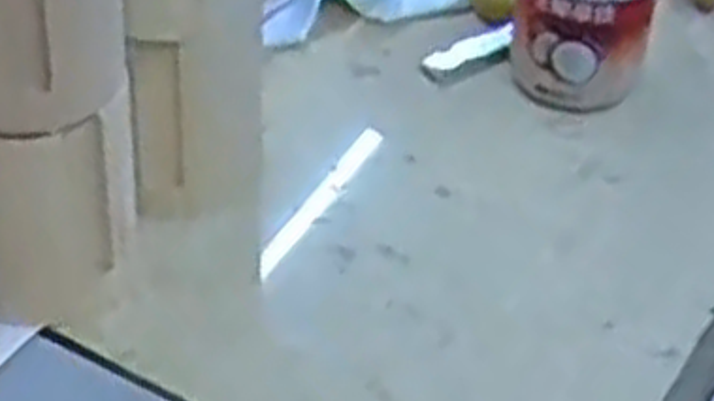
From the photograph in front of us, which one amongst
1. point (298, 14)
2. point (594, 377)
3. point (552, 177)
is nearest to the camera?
point (594, 377)

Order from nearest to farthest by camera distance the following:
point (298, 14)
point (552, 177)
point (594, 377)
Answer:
1. point (594, 377)
2. point (552, 177)
3. point (298, 14)

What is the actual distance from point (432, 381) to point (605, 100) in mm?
202

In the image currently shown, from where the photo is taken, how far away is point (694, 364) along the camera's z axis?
60.9 cm

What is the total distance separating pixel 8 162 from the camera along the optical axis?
53.9cm

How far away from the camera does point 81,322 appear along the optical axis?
0.594 m

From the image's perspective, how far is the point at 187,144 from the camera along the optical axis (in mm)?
623

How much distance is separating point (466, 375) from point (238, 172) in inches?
5.82

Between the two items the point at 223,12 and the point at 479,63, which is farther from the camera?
the point at 479,63

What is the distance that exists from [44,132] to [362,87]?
0.754 feet

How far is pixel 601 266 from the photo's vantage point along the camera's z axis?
634 millimetres

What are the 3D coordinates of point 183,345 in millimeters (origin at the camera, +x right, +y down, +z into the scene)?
(-71, 60, 585)

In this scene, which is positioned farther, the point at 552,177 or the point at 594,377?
the point at 552,177

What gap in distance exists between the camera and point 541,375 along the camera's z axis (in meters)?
0.591

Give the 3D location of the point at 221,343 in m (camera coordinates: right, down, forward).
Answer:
(-0.056, 0.059, 0.589)

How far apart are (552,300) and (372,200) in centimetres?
10.1

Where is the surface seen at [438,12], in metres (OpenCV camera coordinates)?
(0.044, -0.103, 0.777)

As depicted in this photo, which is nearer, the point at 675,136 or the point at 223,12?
the point at 223,12

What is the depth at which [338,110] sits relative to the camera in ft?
2.335

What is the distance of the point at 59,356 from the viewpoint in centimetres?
58.3

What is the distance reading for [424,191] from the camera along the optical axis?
2.208 ft

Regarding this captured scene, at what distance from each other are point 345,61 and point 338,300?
0.176 m

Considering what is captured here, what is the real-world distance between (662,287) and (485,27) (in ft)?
0.674
